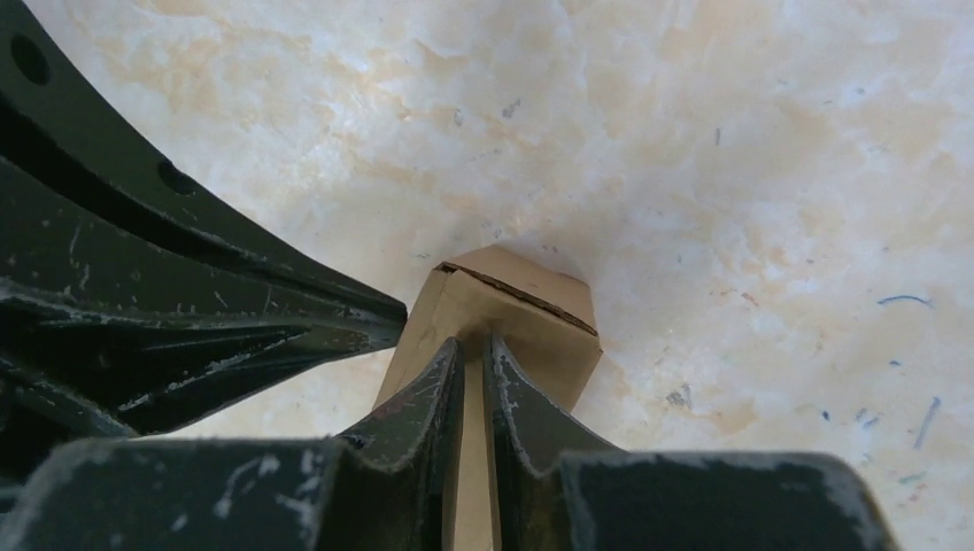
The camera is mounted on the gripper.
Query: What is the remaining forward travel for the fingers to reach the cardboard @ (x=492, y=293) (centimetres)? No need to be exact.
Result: 1 cm
